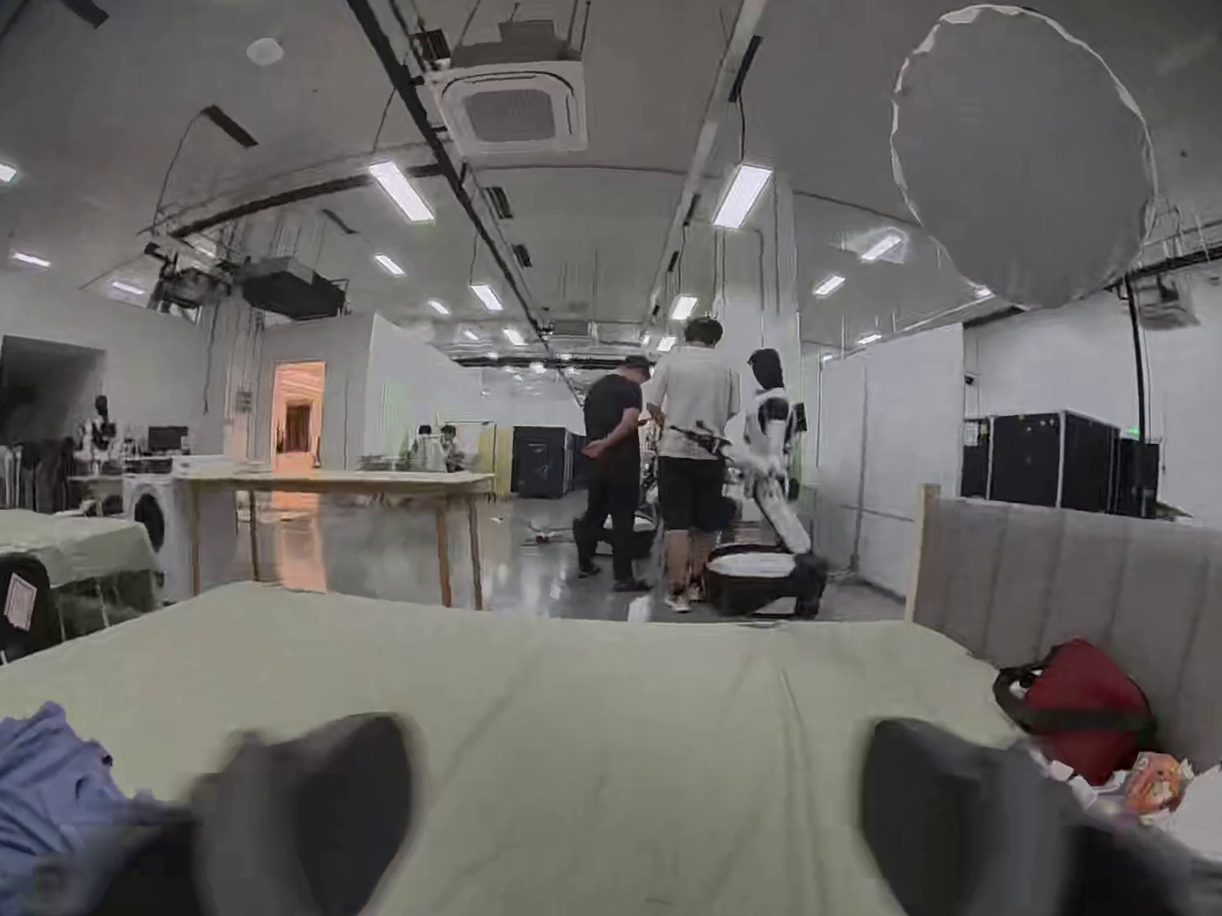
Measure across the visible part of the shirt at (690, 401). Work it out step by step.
Physical size ≈ 51.9 cm
Edges: (649, 401), (739, 401)
Apparent size = 739 − 649 = 90 px
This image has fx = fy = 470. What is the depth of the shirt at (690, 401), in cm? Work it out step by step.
Distance = focal length × physical size / apparent size = 470 × 51.9 / 90 = 271.0 cm
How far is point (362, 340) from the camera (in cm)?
605.6
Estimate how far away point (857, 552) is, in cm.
329.2
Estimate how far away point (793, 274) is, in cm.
566.3
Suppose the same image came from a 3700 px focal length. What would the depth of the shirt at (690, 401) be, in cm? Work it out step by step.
Distance = focal length × physical size / apparent size = 3700 × 51.9 / 90 = 2133.7 cm
